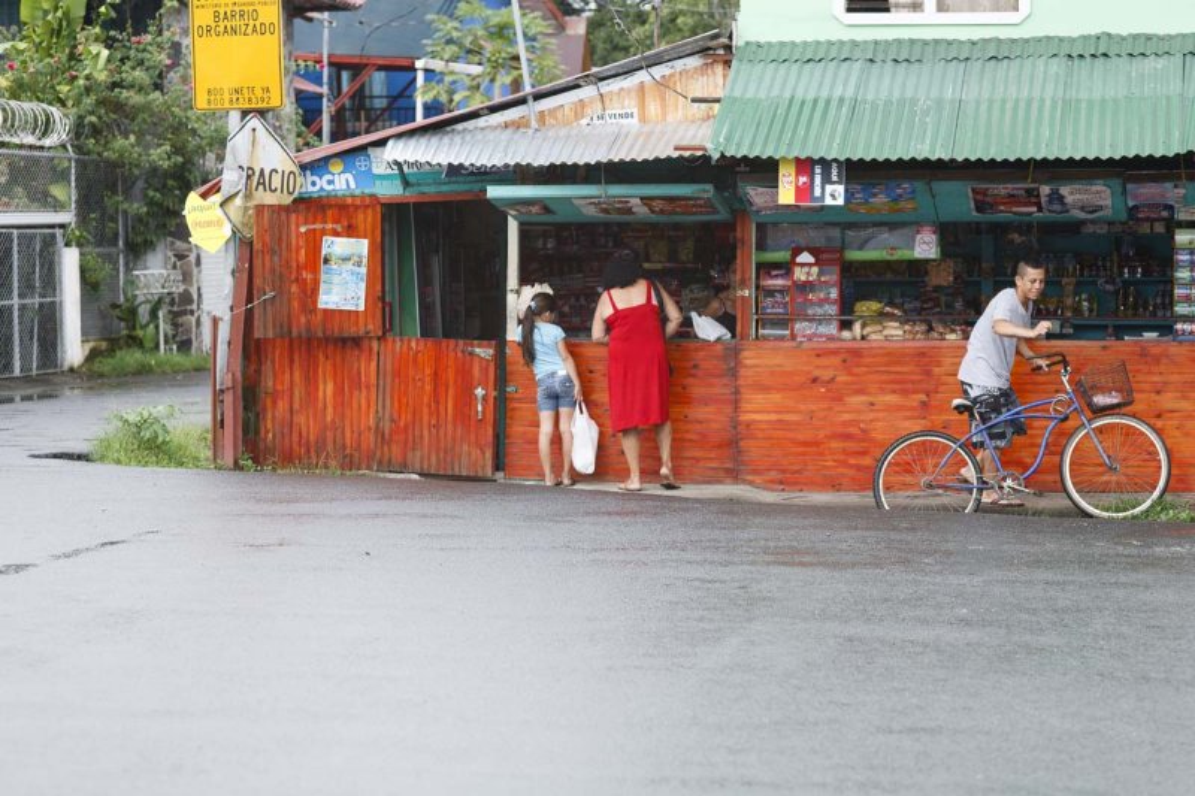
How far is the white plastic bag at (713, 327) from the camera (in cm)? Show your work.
Opposite edges: (692, 324), (731, 336)
Physical span: about 33.4 cm
Apparent span = sqrt((731 - 692)^2 + (336 - 324)^2) = 41 px
Focal length: about 1840 px
Depth = focal length * physical span / apparent span = 1840 * 33.4 / 41 = 1498.9 cm
